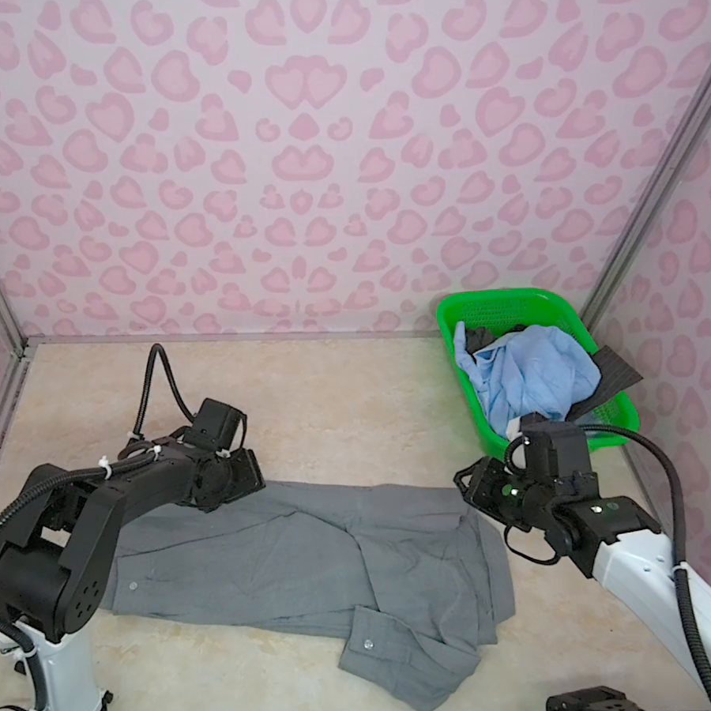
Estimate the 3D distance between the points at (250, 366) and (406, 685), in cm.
62.4
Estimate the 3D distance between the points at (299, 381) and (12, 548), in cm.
71.7
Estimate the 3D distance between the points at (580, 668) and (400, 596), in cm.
25.7
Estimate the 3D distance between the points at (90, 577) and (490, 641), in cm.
58.8
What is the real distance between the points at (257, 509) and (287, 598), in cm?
15.5
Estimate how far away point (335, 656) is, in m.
0.835
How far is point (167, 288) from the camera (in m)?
1.169
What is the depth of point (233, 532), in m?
0.945
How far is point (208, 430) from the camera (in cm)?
79.5
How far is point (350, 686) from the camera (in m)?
0.812
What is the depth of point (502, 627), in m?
0.849
